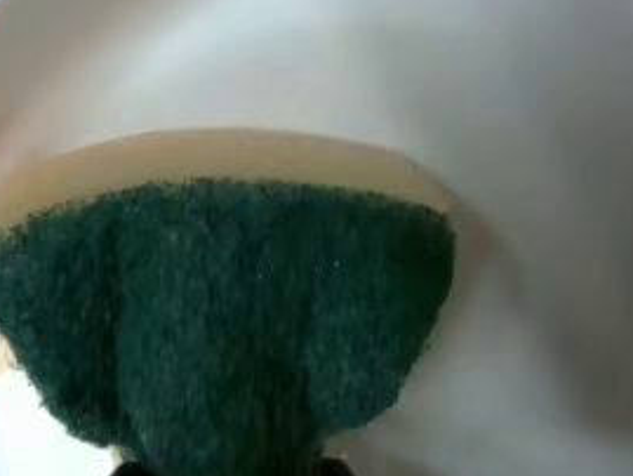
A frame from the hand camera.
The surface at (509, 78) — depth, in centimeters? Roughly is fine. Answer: 11 cm.
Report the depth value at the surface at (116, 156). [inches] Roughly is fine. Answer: I'd estimate 4 in.
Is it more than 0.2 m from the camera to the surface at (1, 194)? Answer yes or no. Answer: No.
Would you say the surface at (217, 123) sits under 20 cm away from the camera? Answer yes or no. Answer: Yes.
